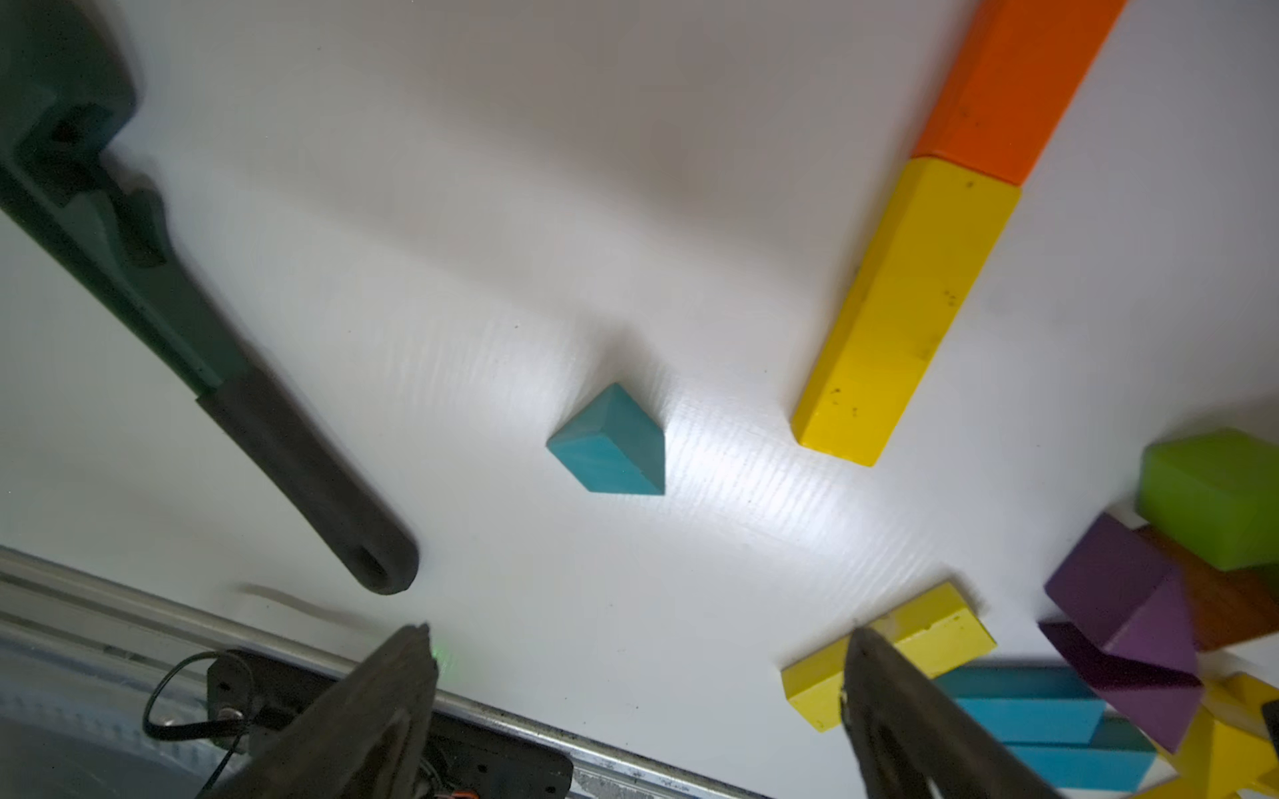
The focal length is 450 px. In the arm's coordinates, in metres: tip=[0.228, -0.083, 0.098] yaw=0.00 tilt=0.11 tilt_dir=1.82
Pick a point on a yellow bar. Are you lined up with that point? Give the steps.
Yellow bar: pixel (934, 630)
Where the gripper would land: (642, 500)
Gap right in the image ≈ 0.122 m
Gap up in the image ≈ -0.071 m
Image right, in the arm's axes = (cos(yaw), sin(yaw)) = (cos(0.00), sin(0.00)) = (1.000, 0.000)
Image up, in the arm's axes = (-sin(yaw), cos(yaw)) = (0.000, 1.000)
Move = gap right · image right + gap up · image up = 0.122 · (1.000, 0.000) + (-0.071) · (0.000, 1.000) = (0.122, -0.071) m
Goal = tip + move = (0.228, -0.083) + (0.122, -0.071) = (0.350, -0.154) m
Length of the move = √(0.122² + (-0.071)²) = 0.141 m
Lined up (within 0.02 m)? 0.141 ≥ 0.02, so no
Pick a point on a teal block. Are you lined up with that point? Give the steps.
Teal block: pixel (1036, 706)
Where the gripper would land: (642, 500)
Gap right in the image ≈ 0.176 m
Gap up in the image ≈ -0.111 m
Image right, in the arm's axes = (cos(yaw), sin(yaw)) = (cos(0.00), sin(0.00)) = (1.000, 0.000)
Image up, in the arm's axes = (-sin(yaw), cos(yaw)) = (0.000, 1.000)
Move = gap right · image right + gap up · image up = 0.176 · (1.000, 0.000) + (-0.111) · (0.000, 1.000) = (0.176, -0.111) m
Goal = tip + move = (0.228, -0.083) + (0.176, -0.111) = (0.404, -0.194) m
Length of the move = √(0.176² + (-0.111)²) = 0.208 m
Lined up (within 0.02 m)? 0.208 ≥ 0.02, so no
